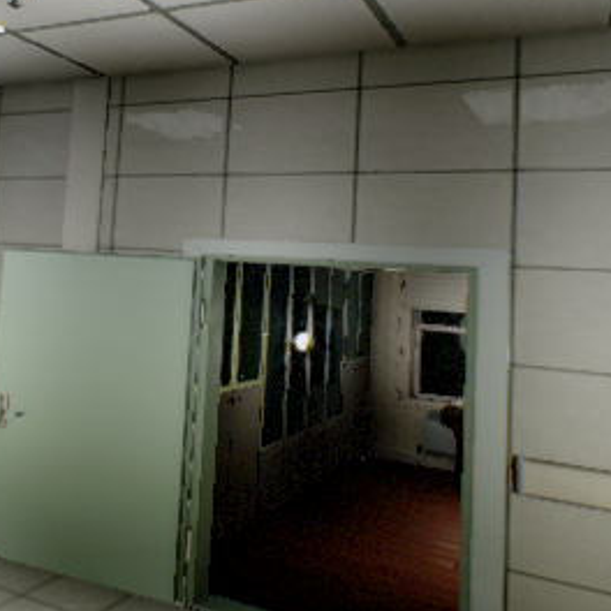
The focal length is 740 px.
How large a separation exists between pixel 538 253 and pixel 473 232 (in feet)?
1.04

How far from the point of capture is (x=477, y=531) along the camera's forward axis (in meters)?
4.09

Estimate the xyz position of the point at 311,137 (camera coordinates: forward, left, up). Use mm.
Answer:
(4360, -15, 1003)

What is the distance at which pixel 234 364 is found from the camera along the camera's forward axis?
555 cm

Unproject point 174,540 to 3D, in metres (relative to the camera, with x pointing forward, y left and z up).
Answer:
(4.55, 0.81, -1.37)

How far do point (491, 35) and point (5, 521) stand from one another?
4.18 metres

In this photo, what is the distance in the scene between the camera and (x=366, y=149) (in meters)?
4.26

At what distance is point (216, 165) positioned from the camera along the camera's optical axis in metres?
4.56

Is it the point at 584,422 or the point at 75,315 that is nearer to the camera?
the point at 584,422

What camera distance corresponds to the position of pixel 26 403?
15.7 ft

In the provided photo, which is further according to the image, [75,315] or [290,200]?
[75,315]

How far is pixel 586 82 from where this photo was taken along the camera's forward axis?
12.8 feet

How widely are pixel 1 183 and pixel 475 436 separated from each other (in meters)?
3.57

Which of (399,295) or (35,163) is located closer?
(35,163)

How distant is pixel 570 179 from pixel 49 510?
11.9ft

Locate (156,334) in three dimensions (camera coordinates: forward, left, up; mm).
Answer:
(4567, 944, -166)

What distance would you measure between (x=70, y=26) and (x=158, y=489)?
278cm

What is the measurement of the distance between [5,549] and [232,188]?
9.19ft

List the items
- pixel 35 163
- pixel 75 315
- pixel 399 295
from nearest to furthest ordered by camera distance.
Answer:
pixel 75 315 < pixel 35 163 < pixel 399 295

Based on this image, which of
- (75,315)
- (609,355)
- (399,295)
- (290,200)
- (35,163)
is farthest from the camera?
(399,295)

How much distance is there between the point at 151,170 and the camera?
15.5 feet

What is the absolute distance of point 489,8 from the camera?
356 cm

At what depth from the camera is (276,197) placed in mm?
4432
